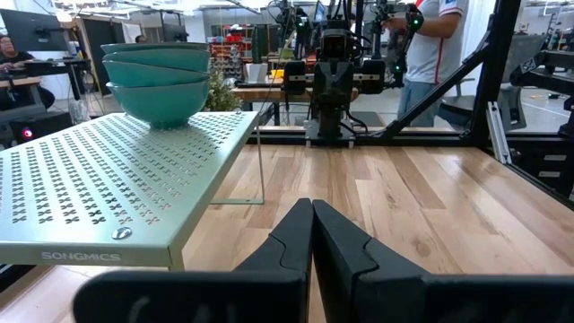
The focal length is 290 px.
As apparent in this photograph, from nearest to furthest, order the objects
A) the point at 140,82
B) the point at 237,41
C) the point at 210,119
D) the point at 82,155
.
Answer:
the point at 82,155, the point at 140,82, the point at 210,119, the point at 237,41

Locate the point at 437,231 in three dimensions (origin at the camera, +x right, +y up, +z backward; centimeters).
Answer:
(20.8, -9.5, -40.6)

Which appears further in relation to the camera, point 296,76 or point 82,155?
point 296,76

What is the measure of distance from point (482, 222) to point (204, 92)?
0.435 meters

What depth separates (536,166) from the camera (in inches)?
29.78

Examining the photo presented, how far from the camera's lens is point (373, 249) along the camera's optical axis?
0.223ft

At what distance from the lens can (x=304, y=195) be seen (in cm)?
51.6

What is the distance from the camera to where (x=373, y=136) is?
76.5cm

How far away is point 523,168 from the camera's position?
0.764 metres

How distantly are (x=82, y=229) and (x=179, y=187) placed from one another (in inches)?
2.49

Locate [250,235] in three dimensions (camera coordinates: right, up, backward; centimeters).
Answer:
(-5.4, -10.0, -40.7)

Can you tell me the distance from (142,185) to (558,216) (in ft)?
1.860

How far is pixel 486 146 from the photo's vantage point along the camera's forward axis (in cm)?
74.0

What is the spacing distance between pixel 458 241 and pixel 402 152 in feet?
1.171

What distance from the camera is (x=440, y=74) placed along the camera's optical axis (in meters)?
1.395

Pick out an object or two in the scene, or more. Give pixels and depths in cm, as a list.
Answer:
- stacked bowls [158,75]: 32.0 cm

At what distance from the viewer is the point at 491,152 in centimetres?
70.5

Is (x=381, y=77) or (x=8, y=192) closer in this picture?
(x=8, y=192)
